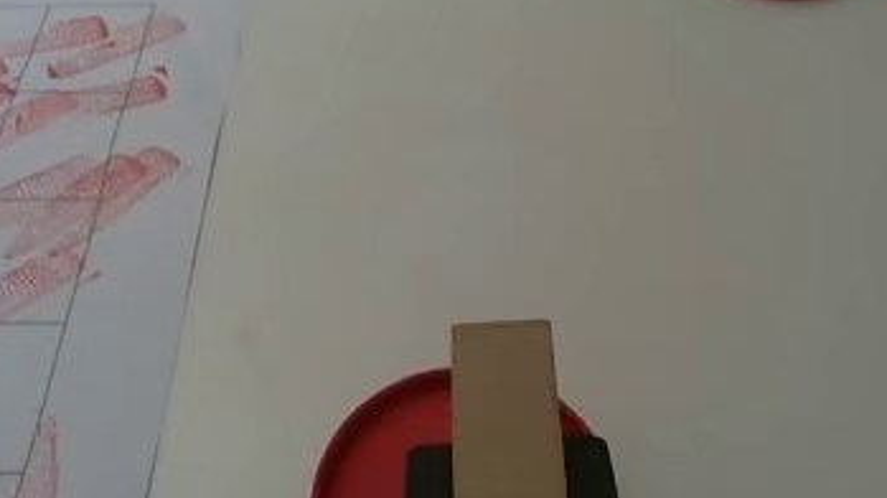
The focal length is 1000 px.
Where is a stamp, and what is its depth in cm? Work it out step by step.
Location: (507, 428)
Edges: (453, 480), (565, 475)
Apparent span = sqrt((565 - 453)^2 + (480 - 475)^2) = 112 px
Physical span ≈ 1.8 cm
Depth = focal length * physical span / apparent span = 1000 * 1.8 / 112 = 16.1 cm
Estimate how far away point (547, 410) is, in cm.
16.6
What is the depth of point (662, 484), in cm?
22.8
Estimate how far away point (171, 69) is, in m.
0.303
